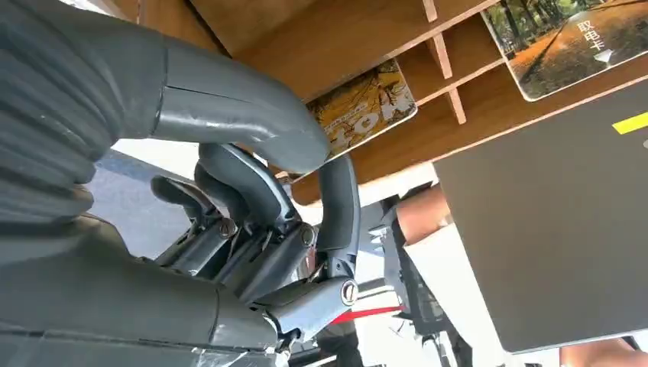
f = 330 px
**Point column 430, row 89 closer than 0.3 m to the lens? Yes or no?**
Yes.

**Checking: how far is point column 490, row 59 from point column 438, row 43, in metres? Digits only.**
0.025

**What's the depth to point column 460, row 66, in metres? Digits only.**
0.142

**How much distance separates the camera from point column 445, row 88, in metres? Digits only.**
0.143

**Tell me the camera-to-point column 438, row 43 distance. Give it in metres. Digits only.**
0.132

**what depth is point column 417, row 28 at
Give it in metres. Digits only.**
0.127

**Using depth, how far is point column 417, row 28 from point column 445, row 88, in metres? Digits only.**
0.029

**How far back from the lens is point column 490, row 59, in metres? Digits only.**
0.138

